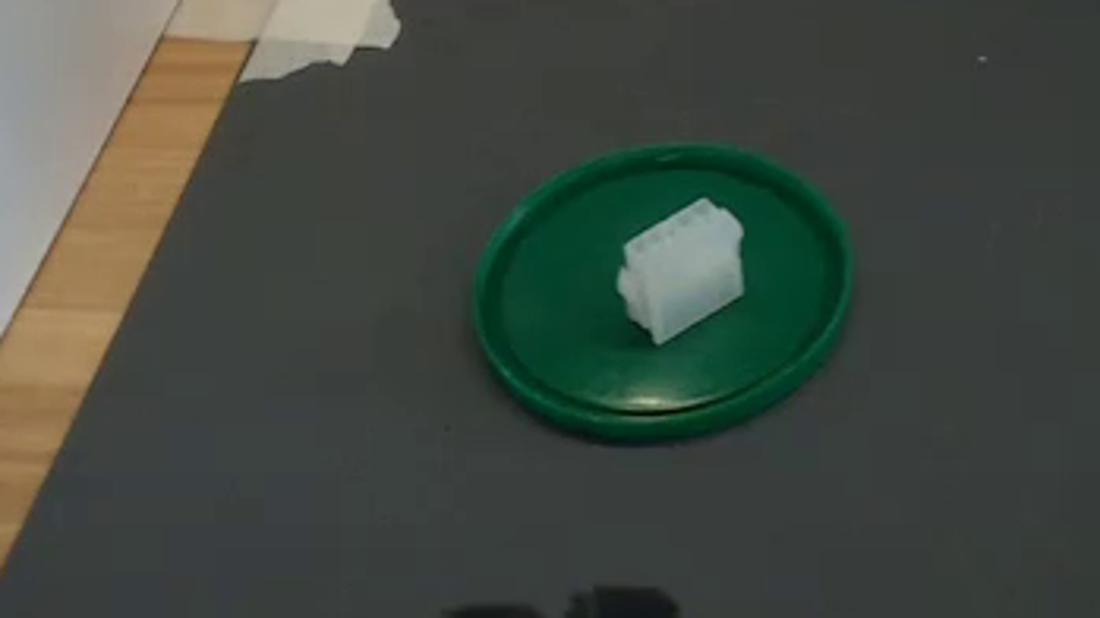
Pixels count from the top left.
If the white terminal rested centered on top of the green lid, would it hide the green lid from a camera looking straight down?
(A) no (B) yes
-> (A)
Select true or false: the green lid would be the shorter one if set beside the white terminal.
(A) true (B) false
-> (B)
